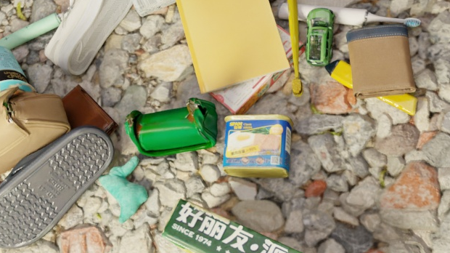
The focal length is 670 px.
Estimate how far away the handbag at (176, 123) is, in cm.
102.4
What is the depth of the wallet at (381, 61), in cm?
98.5
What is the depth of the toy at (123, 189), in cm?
106.4
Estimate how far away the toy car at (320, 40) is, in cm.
103.5
